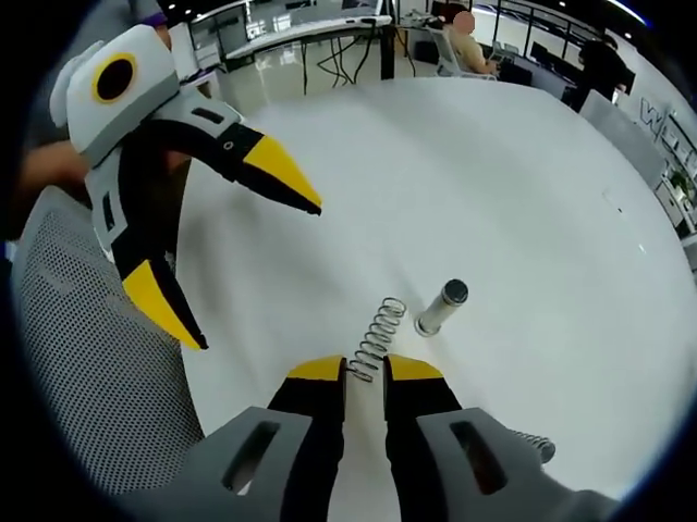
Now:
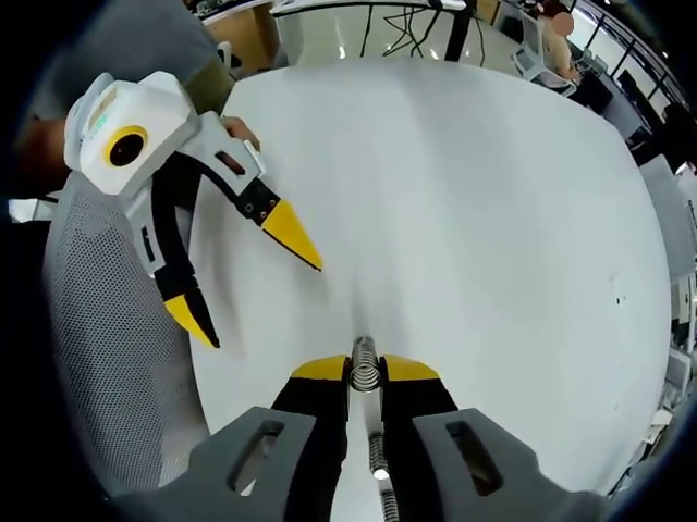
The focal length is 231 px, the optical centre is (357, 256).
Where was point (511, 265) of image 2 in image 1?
[518, 204]
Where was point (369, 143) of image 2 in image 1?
[344, 144]
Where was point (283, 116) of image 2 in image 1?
hidden
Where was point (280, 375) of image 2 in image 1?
hidden
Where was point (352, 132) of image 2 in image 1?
[324, 140]
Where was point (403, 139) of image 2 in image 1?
[374, 135]
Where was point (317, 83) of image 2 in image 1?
[277, 116]
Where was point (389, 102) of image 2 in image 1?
[349, 115]
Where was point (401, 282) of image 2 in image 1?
[429, 243]
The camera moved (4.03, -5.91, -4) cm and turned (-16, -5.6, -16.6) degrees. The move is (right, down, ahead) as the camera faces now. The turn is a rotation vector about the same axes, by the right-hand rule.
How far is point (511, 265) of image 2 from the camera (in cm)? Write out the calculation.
Match in image 1: (518, 204)
Lens distortion: too large to triangulate
Depth by eye: about 19.9 cm
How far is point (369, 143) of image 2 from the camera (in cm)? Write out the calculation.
Match in image 1: (344, 144)
Lens distortion: too large to triangulate
Depth by eye: about 23.8 cm
